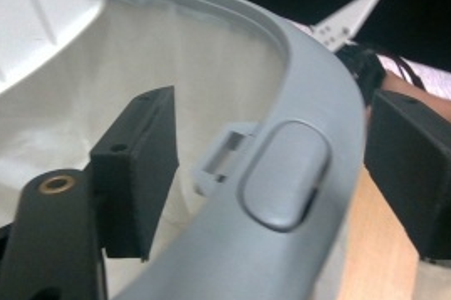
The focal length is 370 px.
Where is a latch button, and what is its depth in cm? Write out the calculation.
Position in the image: (285, 175)
Opposite edges: (257, 161), (313, 189)
Size in the image = √((313 - 257)² + (189 - 161)²) = 63 px
Physical size ≈ 1.9 cm
Depth = focal length · physical size / size in the image = 370 · 1.9 / 63 = 11.2 cm
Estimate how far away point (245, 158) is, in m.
0.12
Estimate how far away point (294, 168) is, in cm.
11.3
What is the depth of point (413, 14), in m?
1.18
